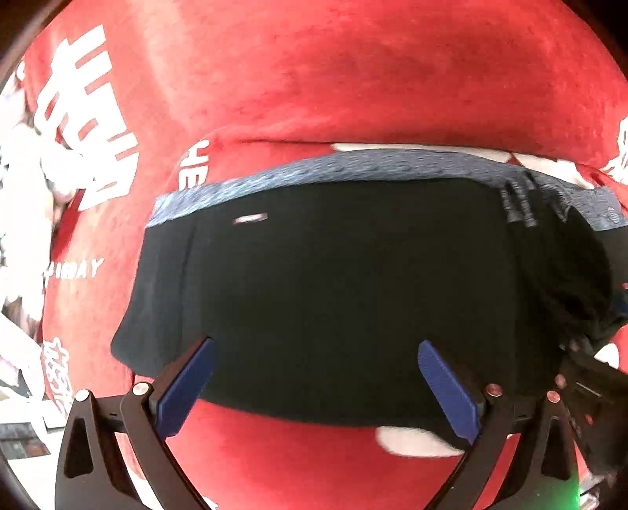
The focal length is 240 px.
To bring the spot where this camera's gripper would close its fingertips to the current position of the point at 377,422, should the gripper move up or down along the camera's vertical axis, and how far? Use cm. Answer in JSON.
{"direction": "down", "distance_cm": 6.5}

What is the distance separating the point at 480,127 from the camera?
159 mm

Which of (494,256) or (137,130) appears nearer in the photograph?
(494,256)

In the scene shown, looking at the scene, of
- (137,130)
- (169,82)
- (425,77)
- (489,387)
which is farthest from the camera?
(137,130)

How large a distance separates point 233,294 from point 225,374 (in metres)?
0.060

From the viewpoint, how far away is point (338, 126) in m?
0.201

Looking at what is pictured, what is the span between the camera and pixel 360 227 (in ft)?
0.544

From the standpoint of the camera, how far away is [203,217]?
19.6cm

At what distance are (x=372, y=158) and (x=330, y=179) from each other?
0.036 metres

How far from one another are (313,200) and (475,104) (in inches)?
6.78

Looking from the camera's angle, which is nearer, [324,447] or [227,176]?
[324,447]

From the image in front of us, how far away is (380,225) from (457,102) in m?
0.138

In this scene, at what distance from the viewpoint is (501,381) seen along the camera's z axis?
116 mm

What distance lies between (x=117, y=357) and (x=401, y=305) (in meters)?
0.260

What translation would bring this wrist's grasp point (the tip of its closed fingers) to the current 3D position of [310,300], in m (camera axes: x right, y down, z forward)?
(-0.003, -0.013, 0.028)

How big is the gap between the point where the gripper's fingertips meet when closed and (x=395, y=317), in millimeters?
53

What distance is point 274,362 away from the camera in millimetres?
151

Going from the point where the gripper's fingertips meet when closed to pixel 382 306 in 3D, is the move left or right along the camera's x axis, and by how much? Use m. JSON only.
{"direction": "right", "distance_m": 0.042}

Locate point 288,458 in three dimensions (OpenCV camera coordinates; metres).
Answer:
(-0.021, 0.144, 0.140)

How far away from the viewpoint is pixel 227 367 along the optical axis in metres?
0.156

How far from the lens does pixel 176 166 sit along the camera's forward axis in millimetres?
240

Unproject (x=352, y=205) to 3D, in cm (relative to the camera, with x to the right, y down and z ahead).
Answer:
(2.6, -4.4, 17.1)

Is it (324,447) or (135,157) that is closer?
(324,447)

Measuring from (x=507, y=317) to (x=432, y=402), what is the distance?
8.0cm

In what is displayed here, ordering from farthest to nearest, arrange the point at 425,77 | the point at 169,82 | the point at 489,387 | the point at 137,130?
the point at 137,130 → the point at 169,82 → the point at 425,77 → the point at 489,387

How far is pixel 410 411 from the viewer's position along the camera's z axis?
0.417 feet

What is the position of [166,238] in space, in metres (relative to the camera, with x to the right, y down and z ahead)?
(-0.147, -0.028, 0.205)
